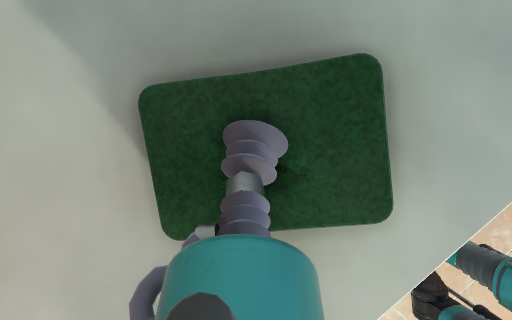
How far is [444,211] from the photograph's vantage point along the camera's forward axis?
0.497 ft

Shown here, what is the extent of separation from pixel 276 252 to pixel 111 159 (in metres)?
0.122

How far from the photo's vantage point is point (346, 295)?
0.161 metres

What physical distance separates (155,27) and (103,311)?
0.498 feet

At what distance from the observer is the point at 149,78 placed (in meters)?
0.153

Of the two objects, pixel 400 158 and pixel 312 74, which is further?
pixel 400 158

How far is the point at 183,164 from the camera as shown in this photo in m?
0.126

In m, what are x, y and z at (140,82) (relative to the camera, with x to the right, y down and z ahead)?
(-0.056, -0.038, 0.154)

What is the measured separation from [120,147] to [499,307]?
5.864 ft

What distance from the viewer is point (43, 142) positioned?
0.531 ft

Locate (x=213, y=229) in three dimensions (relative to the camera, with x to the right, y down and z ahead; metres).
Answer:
(-0.013, 0.021, 0.093)

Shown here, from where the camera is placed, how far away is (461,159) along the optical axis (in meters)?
0.148

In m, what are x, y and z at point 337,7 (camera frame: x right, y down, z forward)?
(0.037, -0.069, 0.143)

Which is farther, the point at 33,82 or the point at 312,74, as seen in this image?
the point at 33,82

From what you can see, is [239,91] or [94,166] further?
[94,166]

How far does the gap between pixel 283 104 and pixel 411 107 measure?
0.068 metres

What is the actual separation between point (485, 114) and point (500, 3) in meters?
0.048

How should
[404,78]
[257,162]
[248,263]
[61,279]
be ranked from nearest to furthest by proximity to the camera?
[248,263] → [257,162] → [404,78] → [61,279]

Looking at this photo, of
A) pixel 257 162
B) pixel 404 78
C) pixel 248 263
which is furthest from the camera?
pixel 404 78

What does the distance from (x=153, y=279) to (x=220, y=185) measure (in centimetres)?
4.8

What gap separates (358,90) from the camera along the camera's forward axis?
11.3cm

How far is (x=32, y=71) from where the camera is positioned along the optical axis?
0.157 m

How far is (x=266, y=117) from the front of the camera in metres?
0.120
